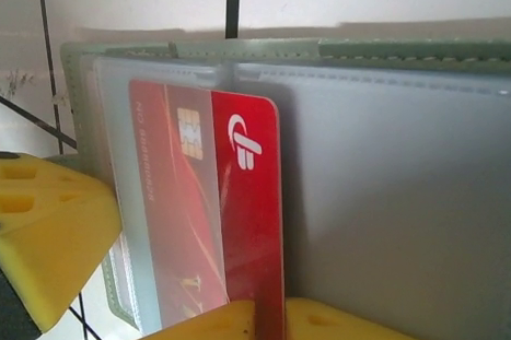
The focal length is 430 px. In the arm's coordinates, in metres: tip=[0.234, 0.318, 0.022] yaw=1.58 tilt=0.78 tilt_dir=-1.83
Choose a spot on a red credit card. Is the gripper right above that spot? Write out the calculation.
Red credit card: at (240, 201)
Going straight down, the gripper lands at: (270, 321)
Offset right in the picture: about -0.007 m
Offset up in the picture: about 0.026 m
Picture right, in the arm's axes = (cos(yaw), sin(yaw)) = (cos(1.58), sin(1.58)) = (-0.009, 1.000)
Picture up, in the arm's axes = (-sin(yaw), cos(yaw)) = (-1.000, -0.009)
Move = offset right * picture right + offset up * picture up = -0.007 * (-0.009, 1.000) + 0.026 * (-1.000, -0.009) = (-0.026, -0.007) m
Target = tip + move = (0.234, 0.318) + (-0.026, -0.007) = (0.208, 0.311) m
Length of the move = sqrt((-0.026)^2 + (-0.007)^2) = 0.027 m
Lined up (within 0.02 m)? 0.027 >= 0.02, so no
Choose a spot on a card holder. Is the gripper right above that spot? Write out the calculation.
Card holder: at (404, 51)
Going straight down, the gripper lands at: (270, 321)
Offset right in the picture: about 0.023 m
Offset up in the picture: about 0.056 m
Picture right, in the arm's axes = (cos(yaw), sin(yaw)) = (cos(1.58), sin(1.58)) = (-0.009, 1.000)
Picture up, in the arm's axes = (-sin(yaw), cos(yaw)) = (-1.000, -0.009)
Move = offset right * picture right + offset up * picture up = 0.023 * (-0.009, 1.000) + 0.056 * (-1.000, -0.009) = (-0.056, 0.022) m
Target = tip + move = (0.234, 0.318) + (-0.056, 0.022) = (0.178, 0.340) m
Length of the move = sqrt((-0.056)^2 + 0.022^2) = 0.060 m
Lined up (within 0.02 m)? 0.060 >= 0.02, so no
